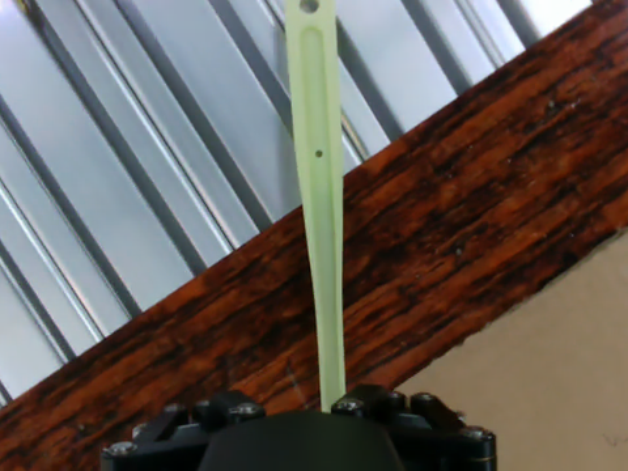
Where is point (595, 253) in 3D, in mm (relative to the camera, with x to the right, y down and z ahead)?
(131, 8, 278)

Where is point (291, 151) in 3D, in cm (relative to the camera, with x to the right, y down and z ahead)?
(-1.1, -3.9, 27.6)

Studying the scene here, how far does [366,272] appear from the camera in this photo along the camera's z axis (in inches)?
10.99

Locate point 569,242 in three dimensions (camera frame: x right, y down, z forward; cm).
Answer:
(12.0, 0.3, 28.0)

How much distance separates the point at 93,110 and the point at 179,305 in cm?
9.9

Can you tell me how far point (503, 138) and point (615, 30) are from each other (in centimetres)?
7.0

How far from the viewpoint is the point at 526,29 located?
0.275 meters

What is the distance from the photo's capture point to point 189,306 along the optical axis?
0.278 m

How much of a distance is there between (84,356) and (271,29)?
0.578 ft

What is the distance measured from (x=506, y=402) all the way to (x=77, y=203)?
0.222m

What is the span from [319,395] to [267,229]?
8.3 centimetres

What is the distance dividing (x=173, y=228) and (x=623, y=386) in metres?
0.225

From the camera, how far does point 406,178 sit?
0.277 m

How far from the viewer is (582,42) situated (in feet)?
0.903

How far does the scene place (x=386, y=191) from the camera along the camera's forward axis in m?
0.277

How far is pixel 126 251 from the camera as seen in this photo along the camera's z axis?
10.89 inches

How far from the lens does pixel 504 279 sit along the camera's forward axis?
280 millimetres

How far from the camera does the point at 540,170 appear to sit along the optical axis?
278 millimetres
